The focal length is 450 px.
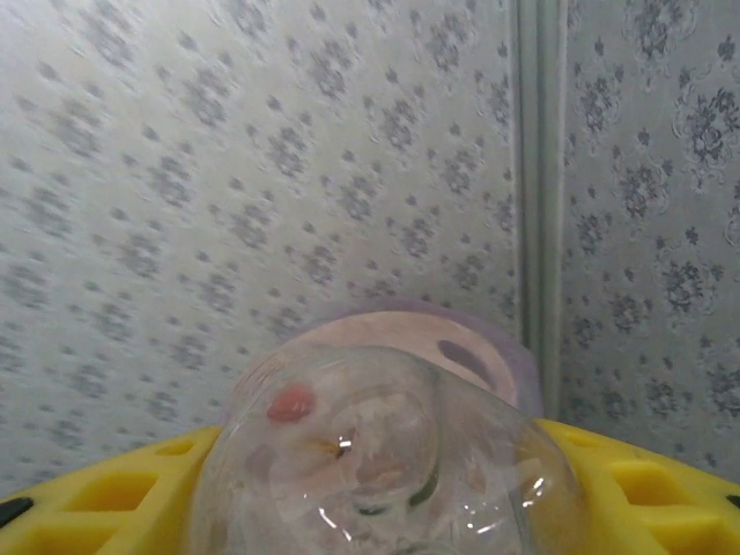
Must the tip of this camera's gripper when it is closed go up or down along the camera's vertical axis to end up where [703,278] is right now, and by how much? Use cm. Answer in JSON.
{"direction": "up", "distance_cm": 3.5}

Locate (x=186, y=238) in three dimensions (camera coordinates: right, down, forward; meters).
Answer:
(-0.190, -0.040, 0.463)

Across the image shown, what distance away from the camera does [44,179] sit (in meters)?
0.408

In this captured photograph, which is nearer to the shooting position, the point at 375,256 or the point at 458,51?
the point at 458,51

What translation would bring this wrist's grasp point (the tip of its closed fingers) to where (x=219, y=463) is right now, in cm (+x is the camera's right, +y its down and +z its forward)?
(-2.7, -0.3, -1.6)

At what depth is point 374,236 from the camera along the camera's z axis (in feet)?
1.672

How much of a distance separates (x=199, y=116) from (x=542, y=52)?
331mm

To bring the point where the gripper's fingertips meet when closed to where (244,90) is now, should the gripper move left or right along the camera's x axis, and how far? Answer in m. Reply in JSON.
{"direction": "left", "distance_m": 0.118}

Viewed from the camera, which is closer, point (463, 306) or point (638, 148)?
point (638, 148)

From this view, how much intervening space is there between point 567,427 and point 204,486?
6.7 centimetres

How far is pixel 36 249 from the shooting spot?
0.435 m

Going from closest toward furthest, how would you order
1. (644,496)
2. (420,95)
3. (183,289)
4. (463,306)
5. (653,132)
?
(644,496)
(653,132)
(420,95)
(183,289)
(463,306)

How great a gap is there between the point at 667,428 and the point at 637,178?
242 mm

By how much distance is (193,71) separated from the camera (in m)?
0.396

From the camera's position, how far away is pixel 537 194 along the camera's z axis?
0.498 metres

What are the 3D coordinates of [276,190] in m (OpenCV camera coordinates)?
(-0.097, -0.090, 0.461)

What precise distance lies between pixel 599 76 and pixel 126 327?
52.9 centimetres

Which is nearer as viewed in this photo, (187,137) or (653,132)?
(653,132)

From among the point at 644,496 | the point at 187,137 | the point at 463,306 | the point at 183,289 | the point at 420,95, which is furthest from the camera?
the point at 463,306

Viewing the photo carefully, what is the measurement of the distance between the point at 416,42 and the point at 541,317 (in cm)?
36.2

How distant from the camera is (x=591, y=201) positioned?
0.443m

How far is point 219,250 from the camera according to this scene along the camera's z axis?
0.477m

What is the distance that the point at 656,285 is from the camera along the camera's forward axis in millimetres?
390

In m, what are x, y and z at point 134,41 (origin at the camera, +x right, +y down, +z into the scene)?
(-0.200, -0.200, 0.377)

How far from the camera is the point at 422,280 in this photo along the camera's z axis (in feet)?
1.807

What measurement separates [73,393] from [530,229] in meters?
0.562

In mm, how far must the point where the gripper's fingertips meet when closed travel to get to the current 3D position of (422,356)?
432
